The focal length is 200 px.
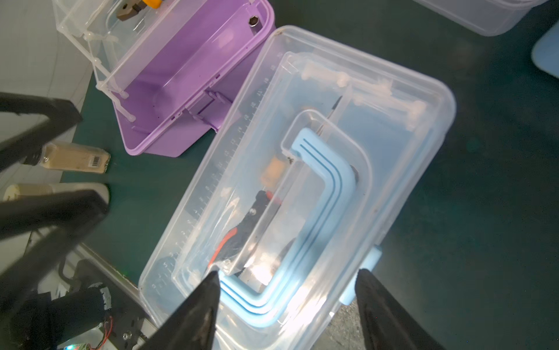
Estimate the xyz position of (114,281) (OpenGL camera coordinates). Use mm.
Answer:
(-304, -186, -357)

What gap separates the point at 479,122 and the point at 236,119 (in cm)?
24.9

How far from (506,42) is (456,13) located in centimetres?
6.0

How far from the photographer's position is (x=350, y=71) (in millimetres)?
141

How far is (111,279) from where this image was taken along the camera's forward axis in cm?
36.1

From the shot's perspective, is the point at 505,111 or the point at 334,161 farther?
the point at 505,111

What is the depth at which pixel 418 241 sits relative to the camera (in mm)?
210

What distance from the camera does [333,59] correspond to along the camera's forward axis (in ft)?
0.476

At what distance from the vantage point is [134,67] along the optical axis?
30.3cm

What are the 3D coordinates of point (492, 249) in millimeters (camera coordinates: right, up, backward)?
(204, -69, -188)

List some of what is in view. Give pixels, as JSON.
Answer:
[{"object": "blue latch", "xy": [373, 258]}, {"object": "blue handle", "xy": [320, 212]}]

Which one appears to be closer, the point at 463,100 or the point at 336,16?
the point at 463,100

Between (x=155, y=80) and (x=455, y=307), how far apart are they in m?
0.539

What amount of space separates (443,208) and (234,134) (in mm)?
225

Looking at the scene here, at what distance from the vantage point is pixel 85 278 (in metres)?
0.381

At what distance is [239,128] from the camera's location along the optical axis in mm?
171

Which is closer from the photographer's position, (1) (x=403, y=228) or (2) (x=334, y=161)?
(2) (x=334, y=161)

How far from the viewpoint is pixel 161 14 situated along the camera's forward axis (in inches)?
10.77
